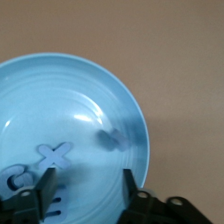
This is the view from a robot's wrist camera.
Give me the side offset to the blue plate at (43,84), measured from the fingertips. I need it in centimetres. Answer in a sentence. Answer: Measured sideways from the fingers, the position of the blue plate at (43,84) is 5 centimetres to the left.
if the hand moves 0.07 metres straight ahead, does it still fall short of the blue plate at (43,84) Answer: No.
